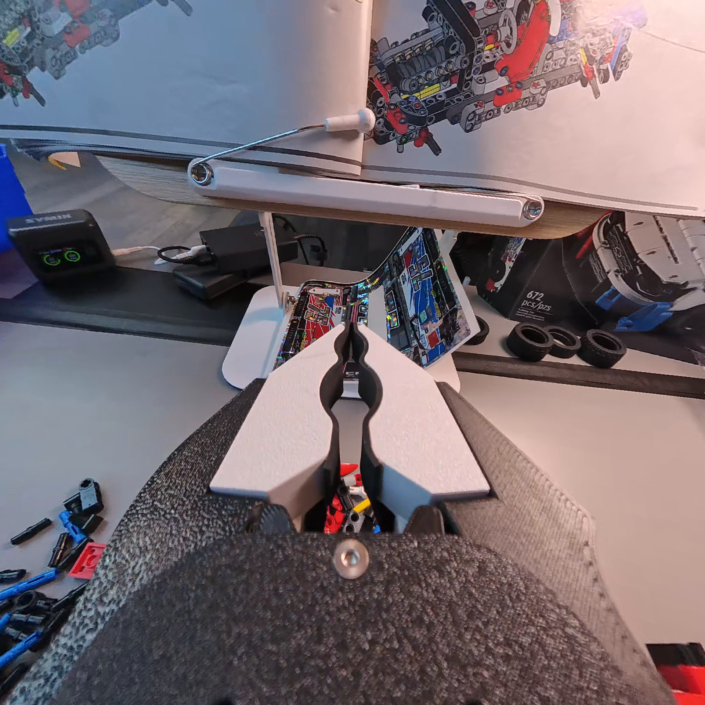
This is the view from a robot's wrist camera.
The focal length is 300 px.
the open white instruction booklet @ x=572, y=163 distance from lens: 177 millimeters
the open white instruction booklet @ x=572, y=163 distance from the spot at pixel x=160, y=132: 233 millimeters
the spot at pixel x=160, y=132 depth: 155 millimeters
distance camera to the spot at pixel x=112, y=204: 533 millimeters
